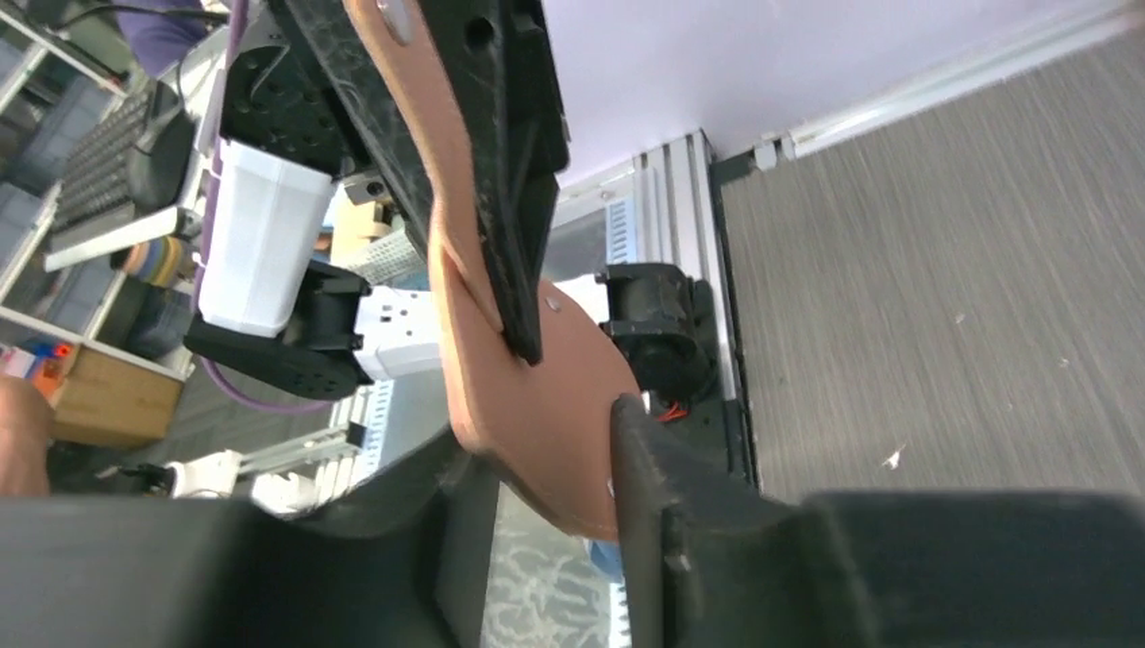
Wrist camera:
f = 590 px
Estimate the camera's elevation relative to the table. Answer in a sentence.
The camera is at 47.4 centimeters.
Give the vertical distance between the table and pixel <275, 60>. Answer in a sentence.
It's 41.9 centimeters up.
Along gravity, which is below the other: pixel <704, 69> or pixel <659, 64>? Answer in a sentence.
It's pixel <704, 69>.
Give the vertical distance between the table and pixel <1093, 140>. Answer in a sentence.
Its height is 0.0 centimeters.
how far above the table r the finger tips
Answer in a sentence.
The tips are 36.1 centimeters up.
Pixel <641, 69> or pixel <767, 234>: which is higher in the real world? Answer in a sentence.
Pixel <641, 69> is higher.
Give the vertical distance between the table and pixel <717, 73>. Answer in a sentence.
Its height is 6.3 centimeters.
